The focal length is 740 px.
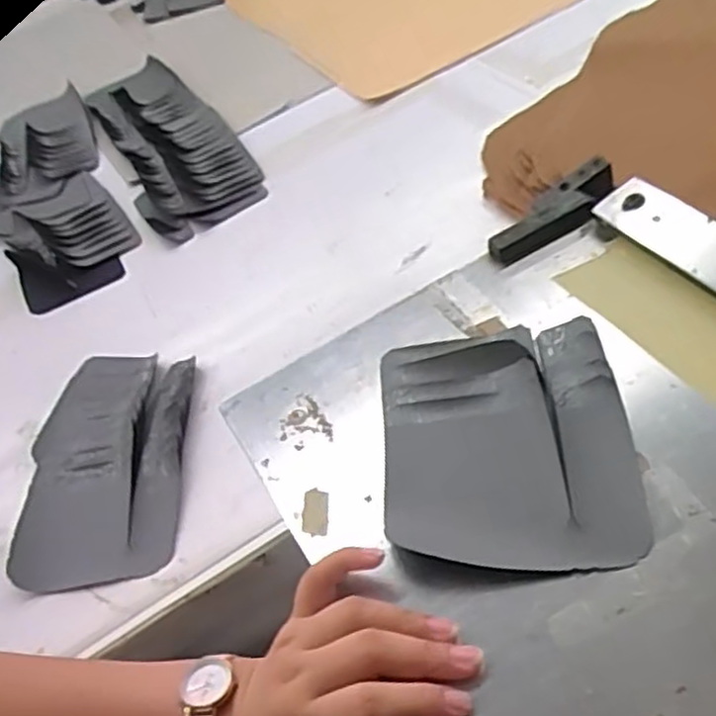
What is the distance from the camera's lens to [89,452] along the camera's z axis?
0.628 m

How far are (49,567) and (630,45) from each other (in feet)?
2.510

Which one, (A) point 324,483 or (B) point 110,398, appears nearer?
(A) point 324,483

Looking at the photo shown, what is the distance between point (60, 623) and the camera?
0.537 metres

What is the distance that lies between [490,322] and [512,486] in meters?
0.123

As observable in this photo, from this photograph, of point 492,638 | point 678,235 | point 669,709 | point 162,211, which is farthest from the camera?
point 162,211

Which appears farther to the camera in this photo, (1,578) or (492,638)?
(1,578)

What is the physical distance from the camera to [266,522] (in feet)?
1.781

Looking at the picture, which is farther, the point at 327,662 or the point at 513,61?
the point at 513,61

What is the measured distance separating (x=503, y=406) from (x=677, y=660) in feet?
0.490

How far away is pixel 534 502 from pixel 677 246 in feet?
0.651

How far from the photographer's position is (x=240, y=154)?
36.18 inches

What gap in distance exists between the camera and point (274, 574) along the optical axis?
538 mm

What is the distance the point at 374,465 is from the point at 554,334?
0.133 metres

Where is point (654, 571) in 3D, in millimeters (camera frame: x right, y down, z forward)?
(137, 99, 345)

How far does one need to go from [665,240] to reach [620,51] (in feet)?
1.427

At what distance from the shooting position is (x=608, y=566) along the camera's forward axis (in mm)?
351

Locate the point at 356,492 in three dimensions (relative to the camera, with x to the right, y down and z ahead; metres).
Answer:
(-0.001, 0.073, 0.407)

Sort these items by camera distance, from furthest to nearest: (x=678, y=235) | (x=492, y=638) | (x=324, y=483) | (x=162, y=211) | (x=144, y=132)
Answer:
(x=144, y=132), (x=162, y=211), (x=678, y=235), (x=324, y=483), (x=492, y=638)

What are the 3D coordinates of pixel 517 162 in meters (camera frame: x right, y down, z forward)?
(0.157, -0.192, 0.734)

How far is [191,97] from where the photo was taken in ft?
3.512

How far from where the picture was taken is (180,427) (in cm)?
62.2

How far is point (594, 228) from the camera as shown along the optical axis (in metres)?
0.505
